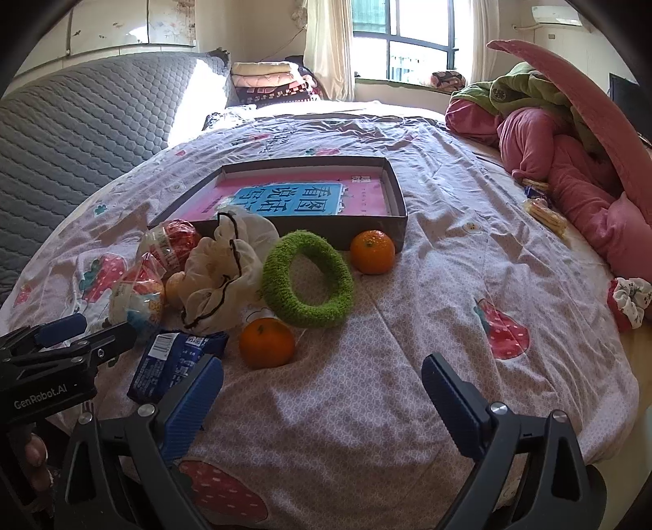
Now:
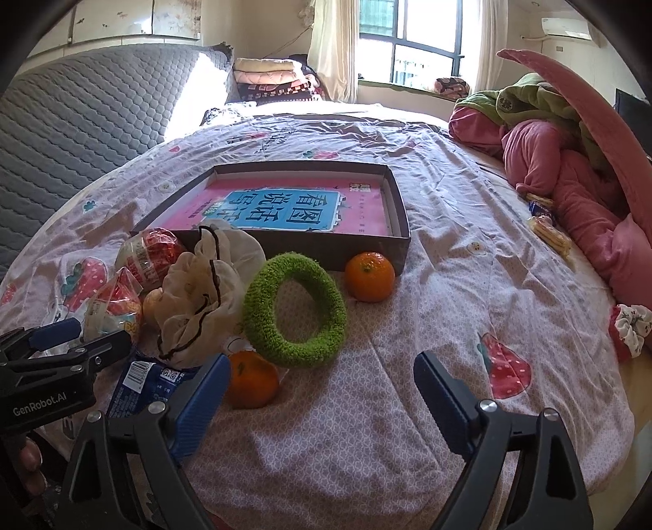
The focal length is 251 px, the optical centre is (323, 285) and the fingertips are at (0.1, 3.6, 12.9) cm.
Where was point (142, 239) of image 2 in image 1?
[162, 228]
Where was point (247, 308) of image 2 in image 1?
[266, 276]
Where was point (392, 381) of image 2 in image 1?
[397, 340]
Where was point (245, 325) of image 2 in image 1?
[264, 291]
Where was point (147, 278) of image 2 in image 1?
[168, 264]
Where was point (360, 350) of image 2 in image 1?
[367, 314]
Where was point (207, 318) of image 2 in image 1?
[230, 287]
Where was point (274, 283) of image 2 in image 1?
[289, 254]
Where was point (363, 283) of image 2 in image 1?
[366, 258]
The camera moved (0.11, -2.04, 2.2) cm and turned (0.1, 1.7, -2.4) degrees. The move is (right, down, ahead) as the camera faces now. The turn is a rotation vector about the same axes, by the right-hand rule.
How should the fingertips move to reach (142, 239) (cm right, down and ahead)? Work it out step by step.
In image 1: (162, 228)
Lens distortion: too large to triangulate
Estimated depth: about 18.0 cm
Right of the camera: about -16.4 cm
Down from the camera: about -4.2 cm
Offset = (right, down, depth) - fingertips = (-16.4, -4.2, 18.0) - (0.1, 3.6, 12.9) = (-16.5, -7.8, 5.1) cm
Is that point where the fingertips would close? no
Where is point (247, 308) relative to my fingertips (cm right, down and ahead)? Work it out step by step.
In image 1: (266, 276)
Lens distortion: small
Corrected for the turn = (266, 276) rotated by (-0.1, -1.7, 2.4) degrees = (259, 274)
Disparity in y = 274 - 308 = -34 px
Pixels from centre = 274 - 285 = -11 px
Depth = (focal length * move down - pixels from centre * move ahead) / disparity = (251 * (-2.04) - (-11) * 2.2) / (-34) = (-512.04 - (-24.2)) / (-34) = -487.84 / (-34) = 14.3 cm
Right of the camera: about -4.5 cm
Down from the camera: about 1.4 cm
Offset = (right, down, depth) - fingertips = (-4.5, 1.4, 14.3) - (0.1, 3.6, 12.9) = (-4.6, -2.2, 1.4) cm
Is that point where the fingertips would close? no
